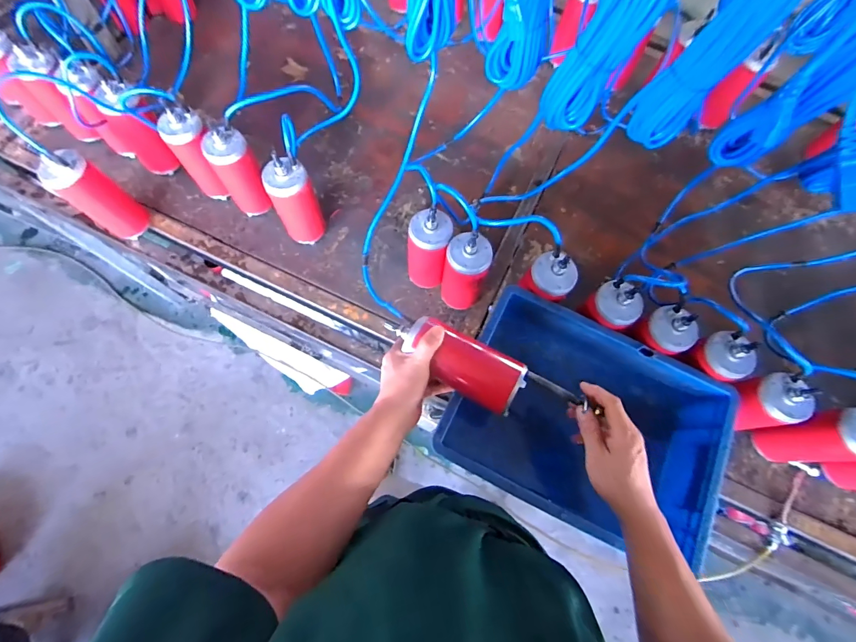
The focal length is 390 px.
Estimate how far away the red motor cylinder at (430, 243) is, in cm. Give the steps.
Opposite edges: (436, 209), (416, 286)
True span ≈ 14.7 cm
Span in pixels = √((436 - 416)² + (286 - 209)²) = 80 px
Distance from the camera = focal length · true span / span in pixels = 390 · 14.7 / 80 = 71.7 cm
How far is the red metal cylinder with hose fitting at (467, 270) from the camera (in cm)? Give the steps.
Opposite edges: (473, 231), (460, 310)
True span ≈ 14.4 cm
Span in pixels = √((473 - 460)² + (310 - 231)²) = 80 px
Distance from the camera = focal length · true span / span in pixels = 390 · 14.4 / 80 = 70.2 cm
